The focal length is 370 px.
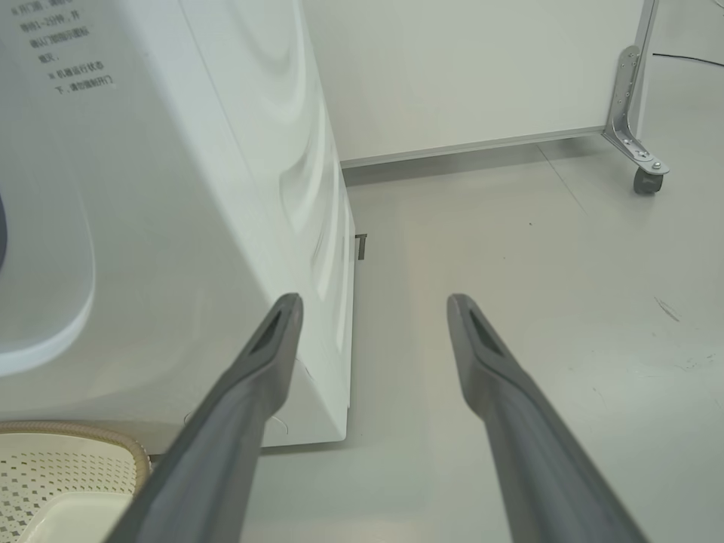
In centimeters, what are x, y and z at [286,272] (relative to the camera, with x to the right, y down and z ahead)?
(-5.4, 0.1, 26.6)

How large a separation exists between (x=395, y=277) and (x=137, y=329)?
398 mm

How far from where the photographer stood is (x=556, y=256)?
1.844 ft

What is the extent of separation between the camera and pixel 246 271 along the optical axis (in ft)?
0.709

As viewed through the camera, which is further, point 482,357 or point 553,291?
point 553,291

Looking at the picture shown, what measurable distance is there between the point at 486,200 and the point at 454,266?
19.9 centimetres

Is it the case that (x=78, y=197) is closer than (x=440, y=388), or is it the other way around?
(x=78, y=197)

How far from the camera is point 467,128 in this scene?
72.1 centimetres

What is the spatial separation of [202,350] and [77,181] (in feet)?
0.435

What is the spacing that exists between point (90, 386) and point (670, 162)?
0.943m

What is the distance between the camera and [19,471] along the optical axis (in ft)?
1.143

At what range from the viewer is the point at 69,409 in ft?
1.013

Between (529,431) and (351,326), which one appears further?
(351,326)

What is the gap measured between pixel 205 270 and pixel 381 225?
0.510m

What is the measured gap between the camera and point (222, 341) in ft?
0.837

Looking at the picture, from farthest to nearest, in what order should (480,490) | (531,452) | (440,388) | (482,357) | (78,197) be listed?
(440,388), (480,490), (78,197), (482,357), (531,452)

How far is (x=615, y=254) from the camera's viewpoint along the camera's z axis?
54.5cm

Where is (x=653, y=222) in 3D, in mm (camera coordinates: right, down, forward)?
(454, -76, 581)

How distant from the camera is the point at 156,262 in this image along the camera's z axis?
0.683 ft

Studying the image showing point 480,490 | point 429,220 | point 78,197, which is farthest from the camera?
point 429,220

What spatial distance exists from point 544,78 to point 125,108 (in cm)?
71.3

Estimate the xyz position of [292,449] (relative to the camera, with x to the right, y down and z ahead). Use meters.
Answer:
(-0.077, 0.197, 0.393)

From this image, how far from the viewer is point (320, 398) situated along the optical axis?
1.019 feet
